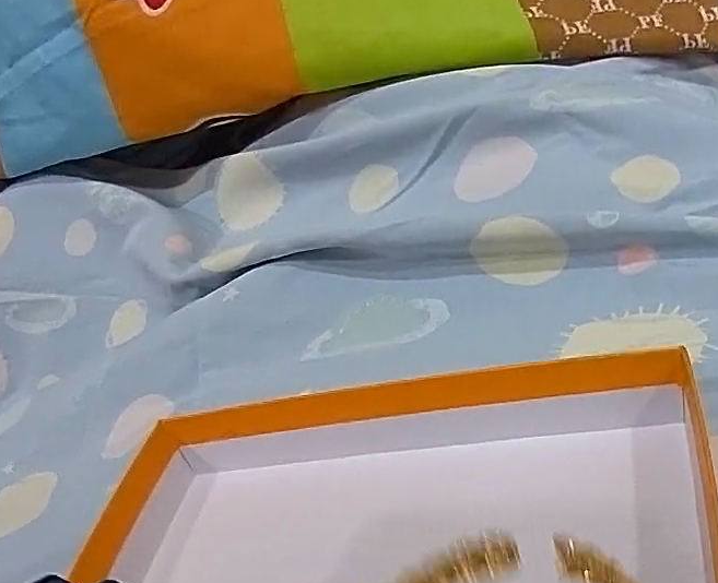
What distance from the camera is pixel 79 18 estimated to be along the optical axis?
42.8cm

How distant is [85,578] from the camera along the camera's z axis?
21.1cm

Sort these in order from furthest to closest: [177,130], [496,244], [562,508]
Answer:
1. [177,130]
2. [496,244]
3. [562,508]

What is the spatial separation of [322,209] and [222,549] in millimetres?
229

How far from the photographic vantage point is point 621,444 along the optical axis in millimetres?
204

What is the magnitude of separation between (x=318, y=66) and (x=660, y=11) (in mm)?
226

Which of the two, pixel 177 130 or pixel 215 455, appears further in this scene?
pixel 177 130

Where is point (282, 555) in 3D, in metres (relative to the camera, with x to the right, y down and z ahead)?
(-0.028, 0.088, 0.218)

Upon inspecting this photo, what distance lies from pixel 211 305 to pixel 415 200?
0.124 meters

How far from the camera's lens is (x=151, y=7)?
1.381 ft

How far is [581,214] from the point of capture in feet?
1.024

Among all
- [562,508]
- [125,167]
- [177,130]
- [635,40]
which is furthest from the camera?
[125,167]

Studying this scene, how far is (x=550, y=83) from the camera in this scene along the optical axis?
37.8 cm

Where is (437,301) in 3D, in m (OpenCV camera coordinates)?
(0.038, 0.005, 0.326)

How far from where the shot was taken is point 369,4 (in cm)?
41.8

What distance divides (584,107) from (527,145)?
0.038 metres

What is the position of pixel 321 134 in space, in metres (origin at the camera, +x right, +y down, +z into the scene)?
(-0.027, -0.103, 0.439)

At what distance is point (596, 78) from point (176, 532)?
0.335m

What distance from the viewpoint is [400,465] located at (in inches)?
9.14

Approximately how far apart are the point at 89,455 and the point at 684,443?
280 mm

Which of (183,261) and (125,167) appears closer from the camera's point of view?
(183,261)

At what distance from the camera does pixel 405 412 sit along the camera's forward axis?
23.4 centimetres

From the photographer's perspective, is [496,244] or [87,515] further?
[496,244]
